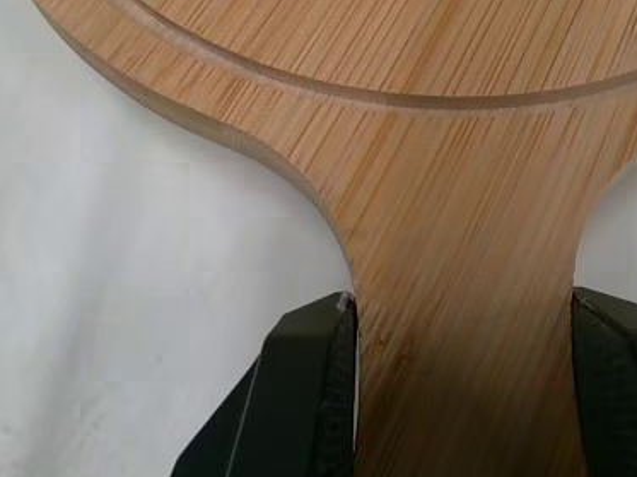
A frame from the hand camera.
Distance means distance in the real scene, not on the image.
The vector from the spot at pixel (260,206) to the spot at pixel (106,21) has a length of 39 mm.
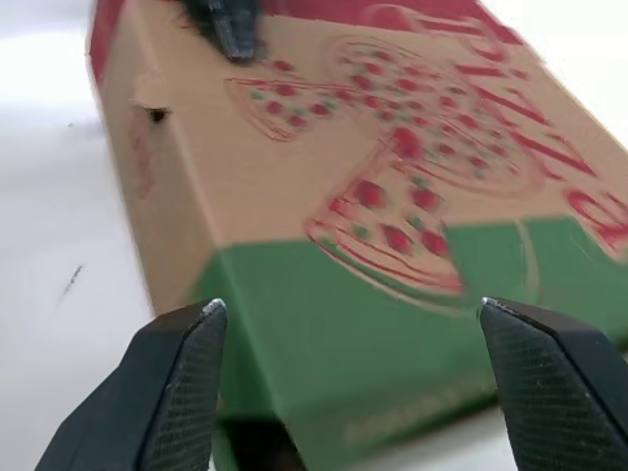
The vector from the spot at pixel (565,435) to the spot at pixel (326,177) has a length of 104 mm.
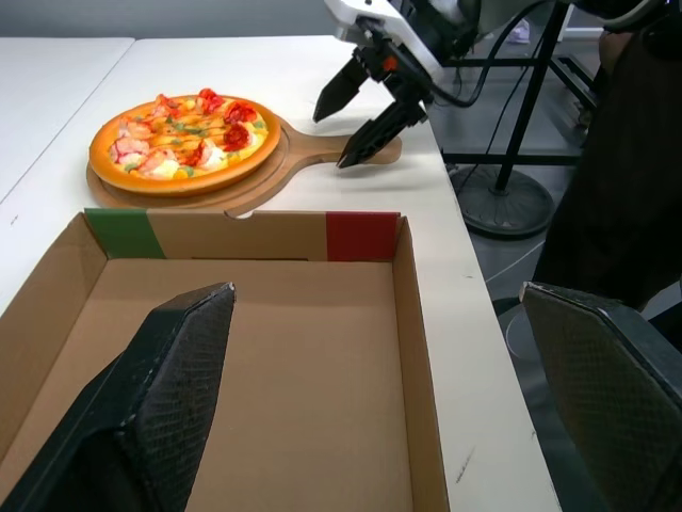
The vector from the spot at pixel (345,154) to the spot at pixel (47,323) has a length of 251 mm.
